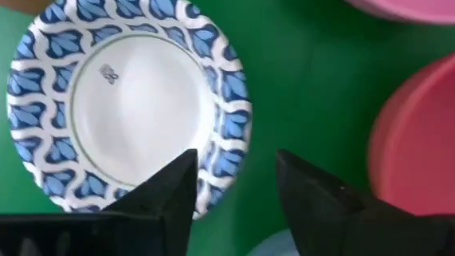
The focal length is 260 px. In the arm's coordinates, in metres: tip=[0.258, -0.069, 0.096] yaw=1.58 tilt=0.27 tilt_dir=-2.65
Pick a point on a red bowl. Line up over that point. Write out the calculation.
Red bowl: pixel (426, 144)
Spot straight below the gripper: (241, 132)
Gap right in the image ≈ 0.133 m
Gap up in the image ≈ -0.011 m
Image right, in the arm's axes = (cos(yaw), sin(yaw)) = (cos(1.58), sin(1.58)) = (-0.009, 1.000)
Image up, in the arm's axes = (-sin(yaw), cos(yaw)) = (-1.000, -0.009)
Move = gap right × image right + gap up × image up = 0.133 × (-0.009, 1.000) + (-0.011) × (-1.000, -0.009) = (0.010, 0.133) m
Goal = tip + move = (0.258, -0.069) + (0.010, 0.133) = (0.268, 0.064) m
Length of the move = √(0.010² + 0.133²) = 0.133 m
Lined up before moving (within 0.02 m)? 0.133 ≥ 0.02, so no
